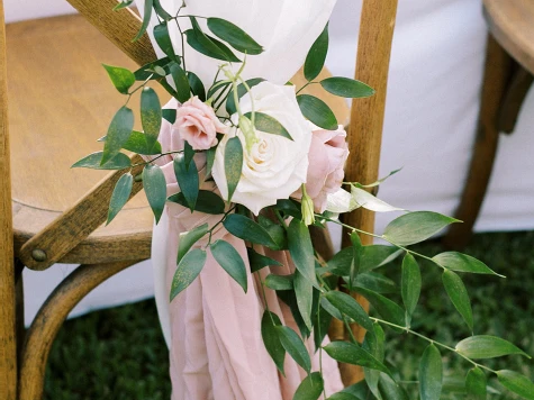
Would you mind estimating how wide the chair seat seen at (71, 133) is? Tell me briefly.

It's about 0.36 m across.

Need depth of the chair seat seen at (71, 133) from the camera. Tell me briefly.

Looks like 1.74 m.

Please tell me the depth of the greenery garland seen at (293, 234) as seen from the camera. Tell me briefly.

The depth is 1.48 m.

